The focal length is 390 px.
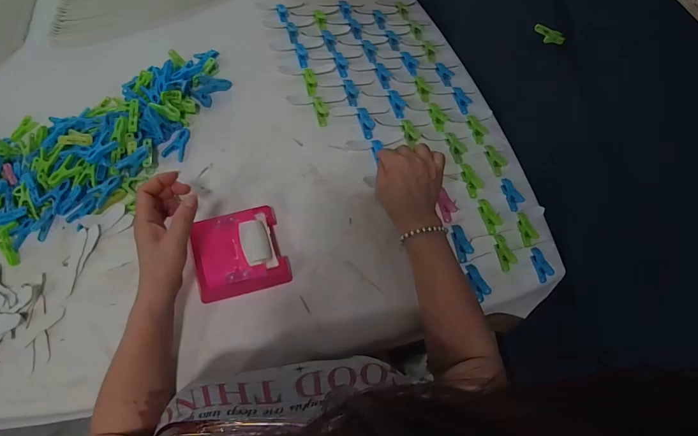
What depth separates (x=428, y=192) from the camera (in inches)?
18.81

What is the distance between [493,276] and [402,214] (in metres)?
0.184

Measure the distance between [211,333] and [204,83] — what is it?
378 mm

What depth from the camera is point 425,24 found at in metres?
0.708

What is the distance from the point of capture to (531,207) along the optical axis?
601 mm

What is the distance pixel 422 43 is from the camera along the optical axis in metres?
0.694

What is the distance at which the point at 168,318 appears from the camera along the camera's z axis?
374mm

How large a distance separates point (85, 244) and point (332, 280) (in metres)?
0.332

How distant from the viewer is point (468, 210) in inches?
22.24

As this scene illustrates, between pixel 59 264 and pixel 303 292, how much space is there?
1.100ft

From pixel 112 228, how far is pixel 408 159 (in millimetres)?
391

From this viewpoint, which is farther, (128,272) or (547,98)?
(547,98)

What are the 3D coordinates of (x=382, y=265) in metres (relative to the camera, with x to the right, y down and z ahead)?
(0.044, 0.061, 0.511)

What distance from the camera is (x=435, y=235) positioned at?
46.7cm

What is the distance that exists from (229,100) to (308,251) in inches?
10.59

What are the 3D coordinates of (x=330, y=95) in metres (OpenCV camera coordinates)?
(-0.024, -0.194, 0.603)

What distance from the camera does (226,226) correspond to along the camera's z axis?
45.6 centimetres

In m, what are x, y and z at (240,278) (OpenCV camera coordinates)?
(-0.125, 0.070, 0.438)

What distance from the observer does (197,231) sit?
0.446m
